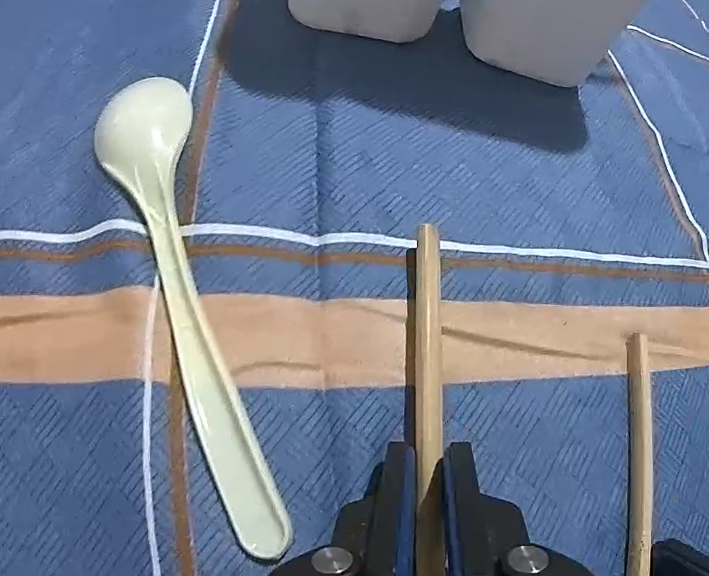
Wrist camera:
Are the camera and point column 346, row 199 separated by more than 27 cm? Answer yes or no. no
nearer the camera? point column 680, row 374 or point column 540, row 564 point column 540, row 564
please estimate depth for point column 696, row 416
Give it in centimetres. 14.9 cm
Taking depth into account, what's the distance between point column 672, row 442 and point column 680, row 374? Give it in centimetres. 2.7 cm
Does point column 672, row 442 lie farther from the camera than point column 477, row 179? Answer yes or no. no
